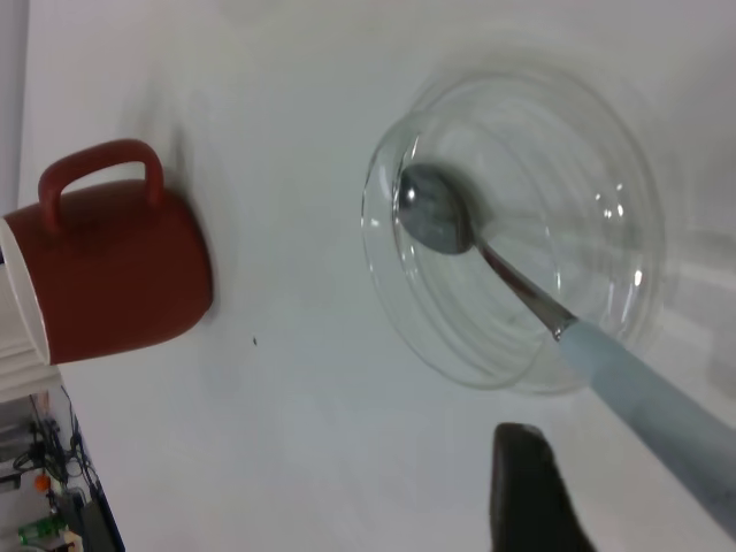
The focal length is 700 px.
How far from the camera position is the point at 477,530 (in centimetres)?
24.2

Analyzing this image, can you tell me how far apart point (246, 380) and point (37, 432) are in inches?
74.62

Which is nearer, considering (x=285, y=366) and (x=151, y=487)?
(x=285, y=366)

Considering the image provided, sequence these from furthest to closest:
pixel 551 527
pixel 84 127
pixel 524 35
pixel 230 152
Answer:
pixel 84 127 > pixel 230 152 > pixel 524 35 > pixel 551 527

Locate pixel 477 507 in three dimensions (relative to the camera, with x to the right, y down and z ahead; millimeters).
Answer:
(39, 76, 237)

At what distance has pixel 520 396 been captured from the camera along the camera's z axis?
0.671 feet

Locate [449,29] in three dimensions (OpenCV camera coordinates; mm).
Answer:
(23, -68, 188)

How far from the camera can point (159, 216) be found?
0.363 metres

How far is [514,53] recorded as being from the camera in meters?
0.172

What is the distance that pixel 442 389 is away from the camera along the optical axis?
0.773ft

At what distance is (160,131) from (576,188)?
27.7 cm

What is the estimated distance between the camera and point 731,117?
0.134 metres

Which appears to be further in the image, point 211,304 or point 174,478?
point 174,478

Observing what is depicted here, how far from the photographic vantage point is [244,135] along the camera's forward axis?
30.3cm

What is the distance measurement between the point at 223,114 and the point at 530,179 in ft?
0.586

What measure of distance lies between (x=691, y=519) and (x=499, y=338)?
6.6 centimetres

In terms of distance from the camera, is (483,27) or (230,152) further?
(230,152)

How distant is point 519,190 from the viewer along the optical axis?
18.3 centimetres

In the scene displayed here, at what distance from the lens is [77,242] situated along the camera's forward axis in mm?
341

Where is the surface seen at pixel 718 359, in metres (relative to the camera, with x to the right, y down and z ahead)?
(0.076, 0.016, 0.151)

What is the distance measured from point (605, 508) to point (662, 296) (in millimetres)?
66

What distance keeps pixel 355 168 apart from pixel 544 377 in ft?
0.316

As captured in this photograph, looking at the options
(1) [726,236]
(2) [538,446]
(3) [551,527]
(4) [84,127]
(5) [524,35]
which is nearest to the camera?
(3) [551,527]
